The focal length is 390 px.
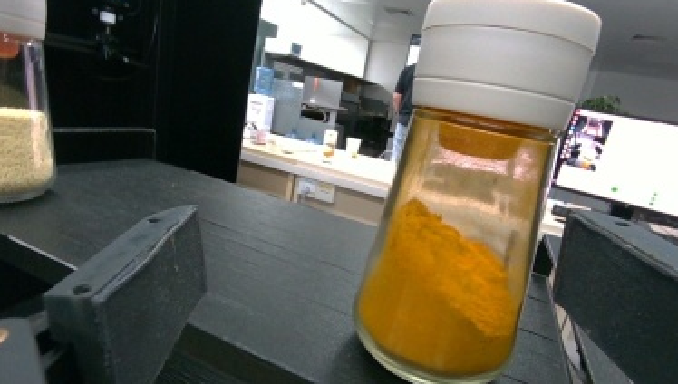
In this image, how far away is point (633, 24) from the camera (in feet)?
13.06

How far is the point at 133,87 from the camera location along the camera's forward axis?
128.8cm

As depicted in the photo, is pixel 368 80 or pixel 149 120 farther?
pixel 368 80

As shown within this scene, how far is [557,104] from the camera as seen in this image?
11.8 centimetres

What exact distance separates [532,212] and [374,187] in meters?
1.34

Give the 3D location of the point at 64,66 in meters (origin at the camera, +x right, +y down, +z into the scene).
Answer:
(-0.803, -0.369, 1.149)

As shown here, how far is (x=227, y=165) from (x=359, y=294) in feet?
4.81

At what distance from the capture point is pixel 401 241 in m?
0.14

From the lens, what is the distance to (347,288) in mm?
208

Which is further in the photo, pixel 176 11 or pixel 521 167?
pixel 176 11

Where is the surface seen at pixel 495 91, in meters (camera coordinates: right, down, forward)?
(0.046, -0.030, 0.116)

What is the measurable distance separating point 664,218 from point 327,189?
4.305ft

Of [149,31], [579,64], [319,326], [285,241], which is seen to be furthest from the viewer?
[149,31]

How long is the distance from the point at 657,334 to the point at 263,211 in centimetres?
26.9

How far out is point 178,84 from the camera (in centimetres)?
136.9

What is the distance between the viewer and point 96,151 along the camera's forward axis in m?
0.36

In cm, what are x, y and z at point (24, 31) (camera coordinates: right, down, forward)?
(-17.1, -8.7, 21.4)

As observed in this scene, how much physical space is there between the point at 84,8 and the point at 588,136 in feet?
6.12

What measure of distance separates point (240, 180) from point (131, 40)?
689mm

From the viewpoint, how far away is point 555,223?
133.9 cm

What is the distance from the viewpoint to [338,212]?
61.08 inches

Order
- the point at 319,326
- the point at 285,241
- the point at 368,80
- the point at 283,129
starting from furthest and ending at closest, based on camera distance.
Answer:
the point at 368,80 > the point at 283,129 > the point at 285,241 > the point at 319,326

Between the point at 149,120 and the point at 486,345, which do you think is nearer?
the point at 486,345
